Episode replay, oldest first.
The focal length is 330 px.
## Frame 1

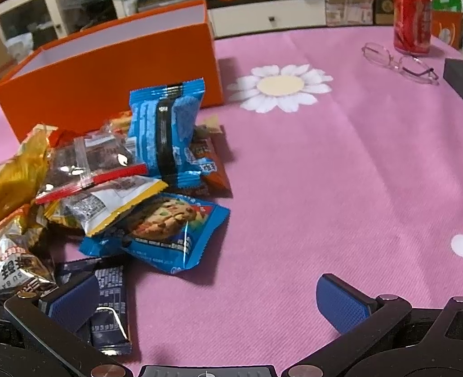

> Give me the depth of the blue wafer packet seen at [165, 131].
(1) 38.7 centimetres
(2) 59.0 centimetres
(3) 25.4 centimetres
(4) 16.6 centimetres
3
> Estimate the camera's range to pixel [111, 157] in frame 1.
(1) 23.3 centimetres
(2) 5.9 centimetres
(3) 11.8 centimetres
1
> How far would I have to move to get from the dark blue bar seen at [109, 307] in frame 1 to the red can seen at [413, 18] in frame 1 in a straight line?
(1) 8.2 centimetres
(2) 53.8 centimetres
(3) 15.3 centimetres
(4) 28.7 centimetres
2
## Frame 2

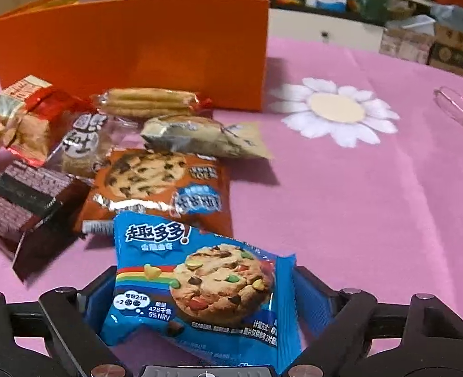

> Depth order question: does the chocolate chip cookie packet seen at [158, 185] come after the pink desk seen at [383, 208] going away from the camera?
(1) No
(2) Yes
1
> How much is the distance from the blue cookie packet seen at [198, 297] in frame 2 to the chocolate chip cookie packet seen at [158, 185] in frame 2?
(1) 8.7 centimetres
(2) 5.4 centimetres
1
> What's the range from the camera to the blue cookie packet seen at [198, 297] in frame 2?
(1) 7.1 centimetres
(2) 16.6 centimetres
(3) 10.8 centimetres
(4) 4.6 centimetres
3
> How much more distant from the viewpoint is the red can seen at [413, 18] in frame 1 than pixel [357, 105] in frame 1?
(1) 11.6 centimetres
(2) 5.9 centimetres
2
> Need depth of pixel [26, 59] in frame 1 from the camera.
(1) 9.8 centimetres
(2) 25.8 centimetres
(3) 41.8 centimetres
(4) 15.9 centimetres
3
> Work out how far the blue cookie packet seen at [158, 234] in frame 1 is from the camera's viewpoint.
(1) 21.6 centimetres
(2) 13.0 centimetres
1
